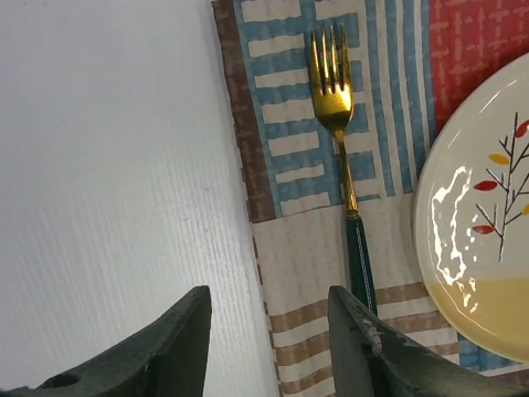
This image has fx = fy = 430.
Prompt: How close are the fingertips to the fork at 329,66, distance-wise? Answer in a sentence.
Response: From the end effector fingertips to the fork at 329,66 it is 15.9 centimeters.

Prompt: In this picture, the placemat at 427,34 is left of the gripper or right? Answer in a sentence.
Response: Aligning the TCP with the placemat at 427,34 requires a shift to the right.

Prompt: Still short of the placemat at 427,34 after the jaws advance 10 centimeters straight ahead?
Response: yes

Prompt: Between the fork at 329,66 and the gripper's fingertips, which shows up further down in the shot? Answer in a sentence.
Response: In the shot, the gripper's fingertips appear further down.

